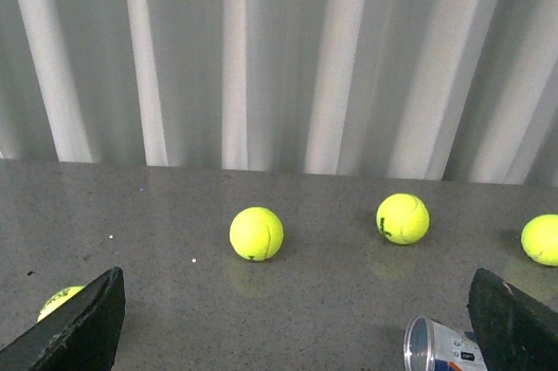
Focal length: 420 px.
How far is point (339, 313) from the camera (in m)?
0.469
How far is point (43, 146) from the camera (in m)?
0.768
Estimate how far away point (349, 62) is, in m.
0.636
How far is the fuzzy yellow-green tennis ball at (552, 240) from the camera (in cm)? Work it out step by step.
Actual size ≈ 6.6 cm
Endpoints: (552, 215), (552, 265)
Apparent size = 265 - 215 = 50 px
Distance = focal length * actual size / apparent size = 420 * 6.6 / 50 = 55.4 cm
